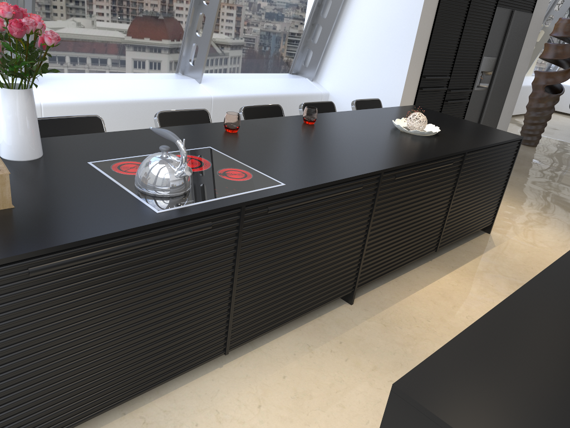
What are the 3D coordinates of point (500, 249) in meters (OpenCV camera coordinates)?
(1.72, 0.29, 3.94)

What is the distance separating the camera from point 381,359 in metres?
2.52

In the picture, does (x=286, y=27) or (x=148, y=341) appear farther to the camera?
(x=286, y=27)

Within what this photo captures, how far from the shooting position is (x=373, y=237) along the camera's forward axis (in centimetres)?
282

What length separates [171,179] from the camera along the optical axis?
1885 mm

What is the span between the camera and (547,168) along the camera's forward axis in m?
6.50

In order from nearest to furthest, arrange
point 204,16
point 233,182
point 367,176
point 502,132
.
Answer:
point 233,182 < point 367,176 < point 502,132 < point 204,16

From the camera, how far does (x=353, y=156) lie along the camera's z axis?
2.72 meters

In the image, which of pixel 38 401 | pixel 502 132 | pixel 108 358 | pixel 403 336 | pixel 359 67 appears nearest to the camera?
pixel 38 401

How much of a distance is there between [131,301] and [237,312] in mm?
575

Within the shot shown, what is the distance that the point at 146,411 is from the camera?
2.02 m

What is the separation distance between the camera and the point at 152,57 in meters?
4.64

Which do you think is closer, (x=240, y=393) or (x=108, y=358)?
(x=108, y=358)

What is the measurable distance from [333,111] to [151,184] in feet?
8.28

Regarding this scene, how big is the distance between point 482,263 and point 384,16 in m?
2.79

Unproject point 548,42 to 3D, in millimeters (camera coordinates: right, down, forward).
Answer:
(5485, -3582, 10295)

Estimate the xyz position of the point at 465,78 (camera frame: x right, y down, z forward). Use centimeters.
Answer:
(213, -159, 582)

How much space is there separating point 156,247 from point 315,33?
15.3 ft

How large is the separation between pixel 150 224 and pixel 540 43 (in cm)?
1010

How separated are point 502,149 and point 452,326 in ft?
4.99

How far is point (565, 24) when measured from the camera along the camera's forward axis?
22.4ft

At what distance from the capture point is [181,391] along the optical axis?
214 centimetres
